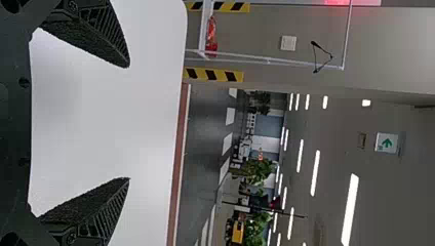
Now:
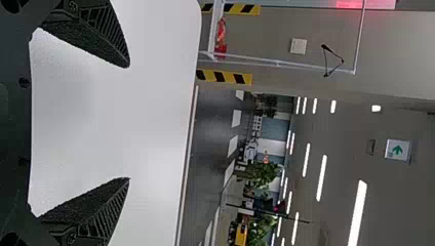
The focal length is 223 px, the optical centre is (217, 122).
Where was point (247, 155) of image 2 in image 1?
[242, 152]
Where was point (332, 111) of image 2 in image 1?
[324, 106]
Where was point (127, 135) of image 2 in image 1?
[113, 134]
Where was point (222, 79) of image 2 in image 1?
[213, 77]
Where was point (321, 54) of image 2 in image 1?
[311, 51]
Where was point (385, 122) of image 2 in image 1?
[375, 117]
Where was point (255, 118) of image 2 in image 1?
[249, 115]
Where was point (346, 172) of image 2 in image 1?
[338, 167]
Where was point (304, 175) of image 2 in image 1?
[298, 171]
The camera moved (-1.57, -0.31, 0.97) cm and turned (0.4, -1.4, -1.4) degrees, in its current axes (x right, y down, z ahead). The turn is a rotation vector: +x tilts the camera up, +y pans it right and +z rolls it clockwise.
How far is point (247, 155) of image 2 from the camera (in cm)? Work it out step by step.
Same point in image 1: (242, 152)
Lens distortion: small
Corrected for the turn = (242, 152) rotated by (-0.4, 1.4, 1.4) degrees = (247, 154)
Shift in y = 154 - 155 = -1 px, too small to triangulate
Depth: about 965.3 cm
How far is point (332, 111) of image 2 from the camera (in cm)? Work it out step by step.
Same point in image 1: (324, 106)
Lens distortion: small
Corrected for the turn = (324, 106) rotated by (-0.4, 1.4, 1.4) degrees = (331, 110)
Shift in x = 331 - 332 = -1 px, too small to triangulate
Depth: about 599.9 cm
